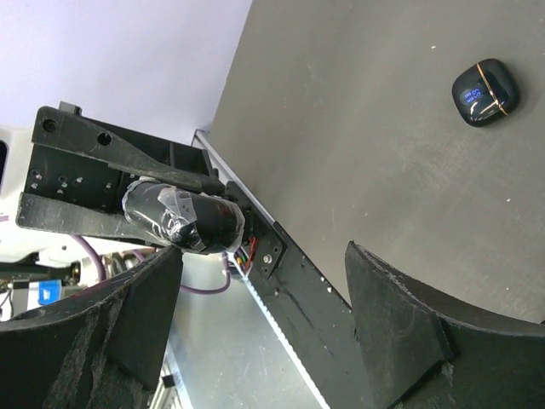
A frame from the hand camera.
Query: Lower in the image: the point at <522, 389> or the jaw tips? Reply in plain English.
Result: In the image, the point at <522, 389> appears lower than the jaw tips.
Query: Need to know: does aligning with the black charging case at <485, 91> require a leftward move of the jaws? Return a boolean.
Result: false
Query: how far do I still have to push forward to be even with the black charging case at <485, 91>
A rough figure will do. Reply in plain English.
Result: To be level with the black charging case at <485, 91>, the gripper must still advance 17 cm.
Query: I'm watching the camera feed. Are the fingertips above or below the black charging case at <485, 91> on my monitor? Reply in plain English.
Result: The fingertips appear below the black charging case at <485, 91> in the frame.
